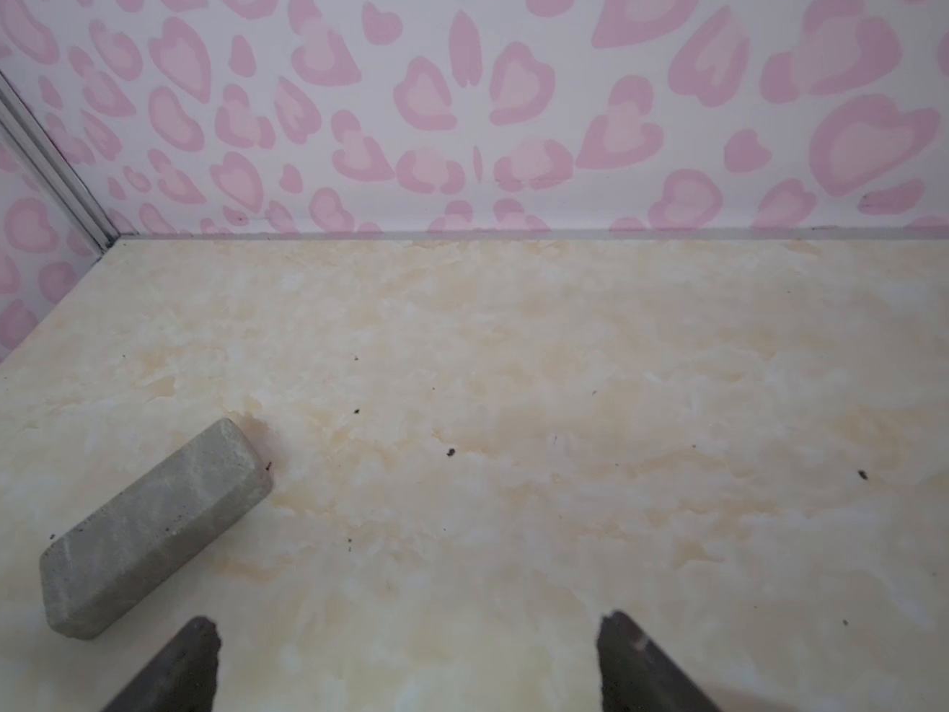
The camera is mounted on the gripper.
Is the grey block @ [112, 560] left or right of the gripper, and by how much?
Answer: Roughly 197 millimetres to the left for the grey block @ [112, 560].
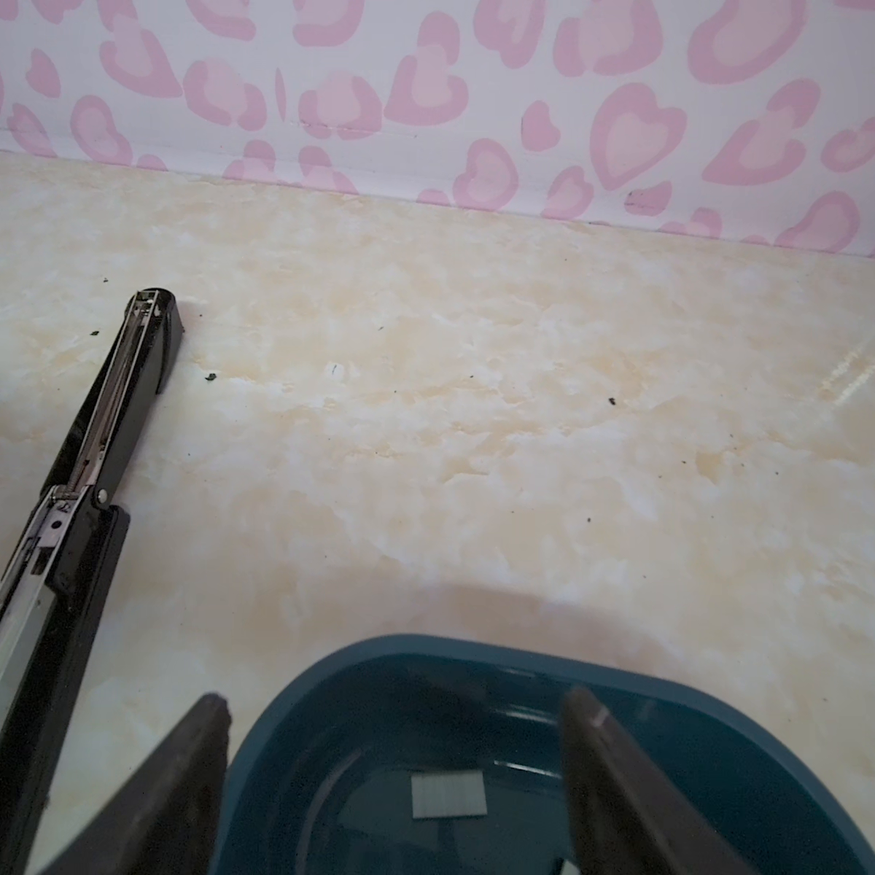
Is the blue tray @ [412, 703] left or right of the gripper, and by how much?
Answer: Roughly 9 millimetres to the right for the blue tray @ [412, 703].
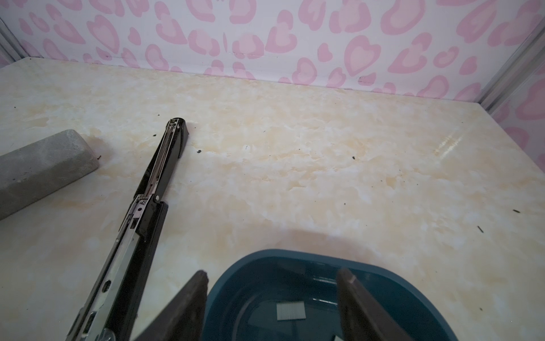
Is the blue tray @ [273, 276] left or right of the gripper, and by how much?
Answer: Roughly 4 millimetres to the right for the blue tray @ [273, 276].
